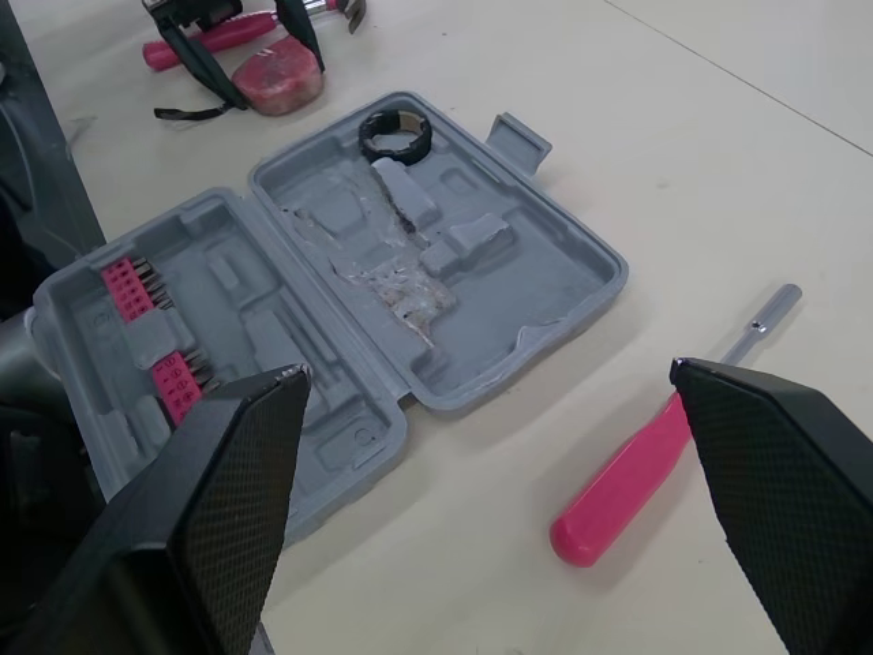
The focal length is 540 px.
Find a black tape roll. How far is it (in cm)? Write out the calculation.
Pixel: (389, 122)
Opposite edges: (359, 137), (431, 137)
Size in pixels = 431 - 359 = 72 px
True size ≈ 4.4 cm
Depth = focal length × true size / size in pixels = 540 × 4.4 / 72 = 33.0 cm
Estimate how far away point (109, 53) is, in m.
0.44
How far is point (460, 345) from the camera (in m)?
0.25
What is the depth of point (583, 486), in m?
0.22
